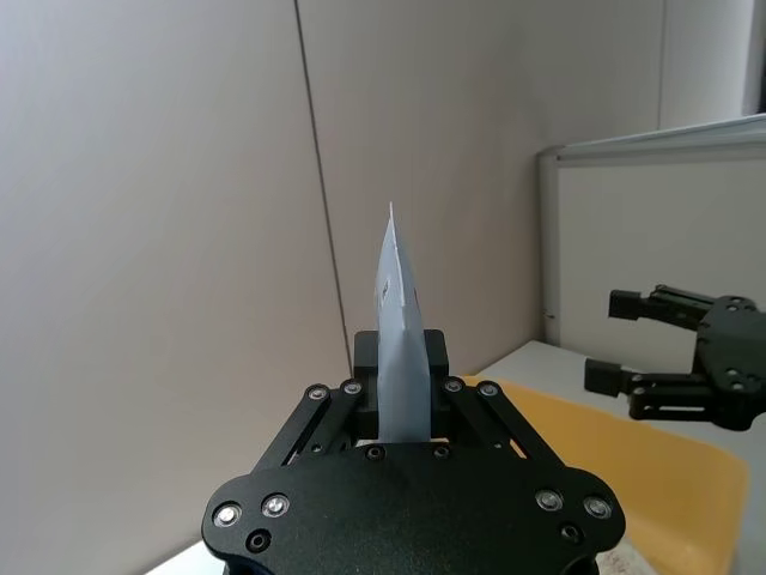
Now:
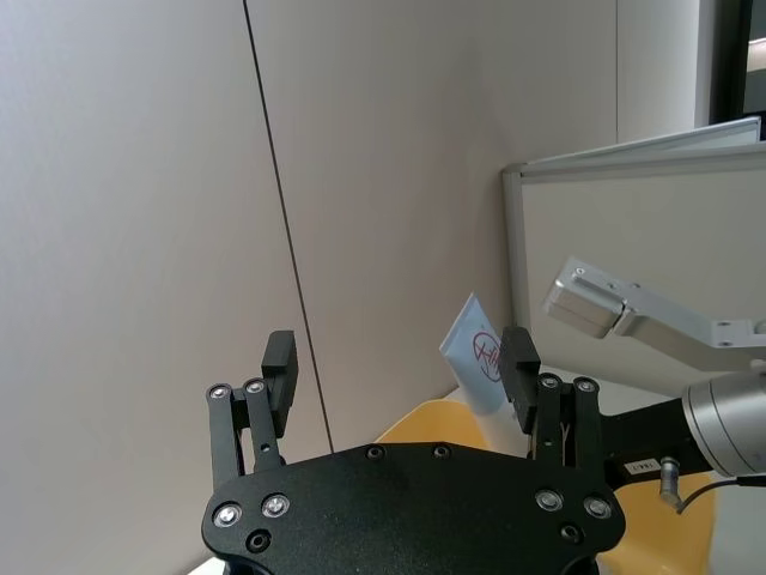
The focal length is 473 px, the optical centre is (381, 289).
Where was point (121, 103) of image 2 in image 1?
[177, 86]
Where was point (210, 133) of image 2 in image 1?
[256, 115]
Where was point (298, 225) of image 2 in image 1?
[337, 205]
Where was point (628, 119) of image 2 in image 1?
[670, 102]
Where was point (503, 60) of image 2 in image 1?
[542, 42]
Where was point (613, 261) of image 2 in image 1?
[648, 247]
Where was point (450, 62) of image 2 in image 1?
[489, 45]
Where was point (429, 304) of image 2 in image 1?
[460, 286]
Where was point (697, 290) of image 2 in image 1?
[734, 278]
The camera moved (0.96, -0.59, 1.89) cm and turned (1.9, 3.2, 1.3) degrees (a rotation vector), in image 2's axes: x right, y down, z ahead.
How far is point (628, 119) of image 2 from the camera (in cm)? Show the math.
In image 1: (670, 102)
Lens distortion: small
Corrected for the turn = (670, 102) rotated by (-1.9, -3.2, -1.3) degrees = (628, 119)
Parallax in x = 628 - 628 = 0 px, too small to triangulate
Depth: about 108.4 cm
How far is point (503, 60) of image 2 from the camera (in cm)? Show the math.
In image 1: (542, 42)
Lens distortion: small
Corrected for the turn = (542, 42) rotated by (-1.9, -3.2, -1.3) degrees = (505, 62)
Parallax in x = 505 - 503 = 2 px, too small to triangulate
Depth: about 75.2 cm
